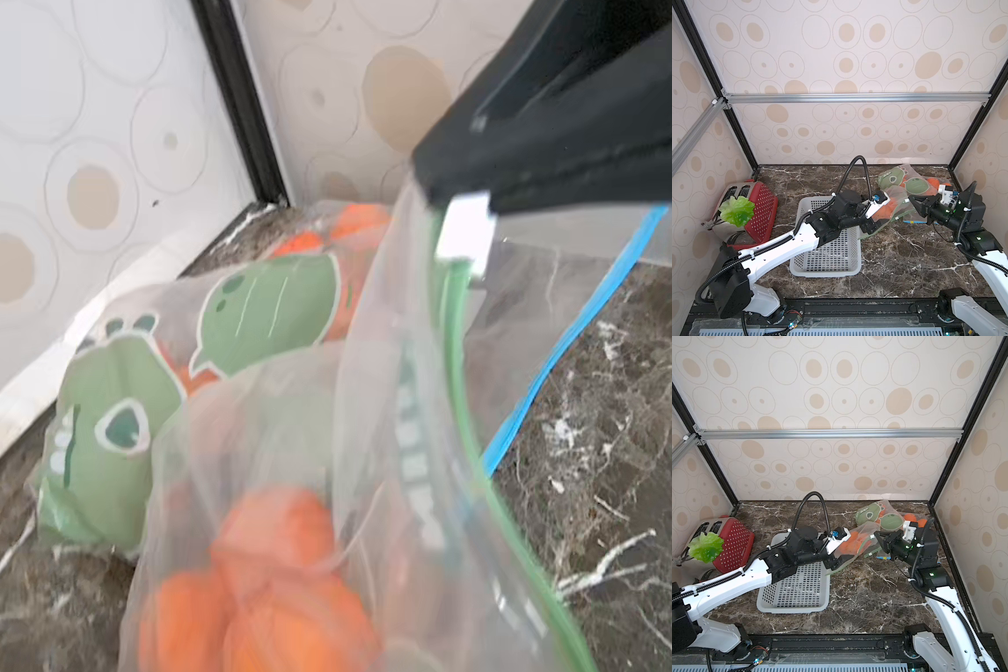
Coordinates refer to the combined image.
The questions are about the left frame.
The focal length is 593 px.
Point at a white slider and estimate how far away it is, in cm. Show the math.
Pixel: (465, 221)
Opposite edges: (461, 260), (477, 193)
Span in the image = sqrt((477 - 461)**2 + (260 - 193)**2) = 69 px
Physical span ~ 1.5 cm
Depth = focal length * physical span / span in the image = 593 * 1.5 / 69 = 12.9 cm
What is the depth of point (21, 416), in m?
0.561
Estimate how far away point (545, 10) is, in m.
0.129
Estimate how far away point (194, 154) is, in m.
0.684
